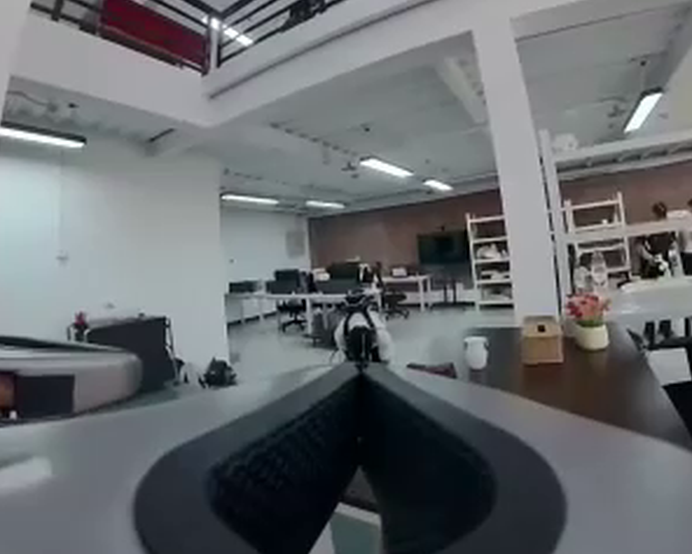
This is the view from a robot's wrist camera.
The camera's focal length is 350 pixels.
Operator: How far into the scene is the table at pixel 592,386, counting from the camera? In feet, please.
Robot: approx. 2.7 feet
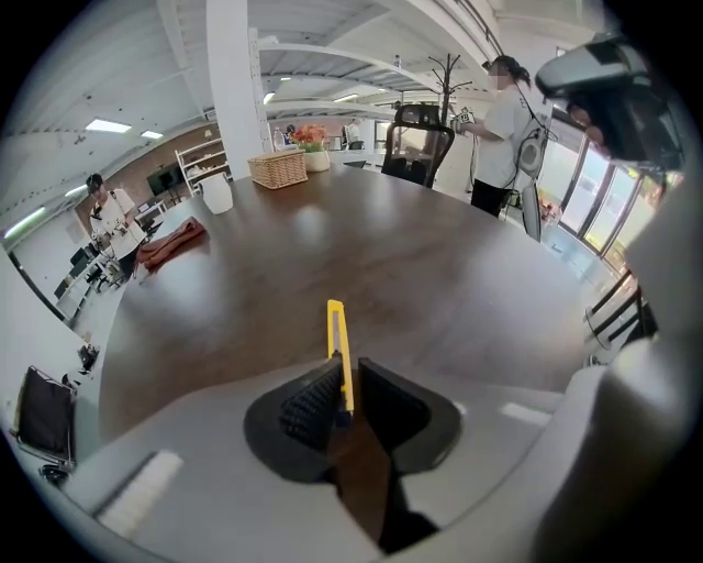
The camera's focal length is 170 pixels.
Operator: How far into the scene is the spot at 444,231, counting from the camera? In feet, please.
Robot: approx. 0.8 feet
